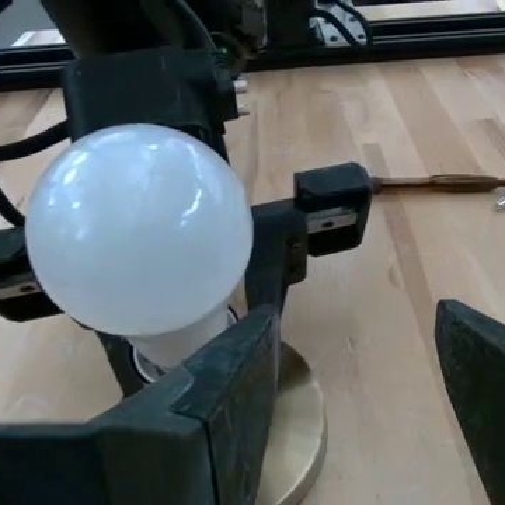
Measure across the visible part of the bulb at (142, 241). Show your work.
Actual span ≈ 5.8 cm
Edges: (78, 322), (215, 151)
Apparent span = √((215 − 78)² + (322 − 151)²) = 219 px
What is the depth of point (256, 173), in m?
0.361
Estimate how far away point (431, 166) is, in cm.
35.8
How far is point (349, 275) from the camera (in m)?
0.283
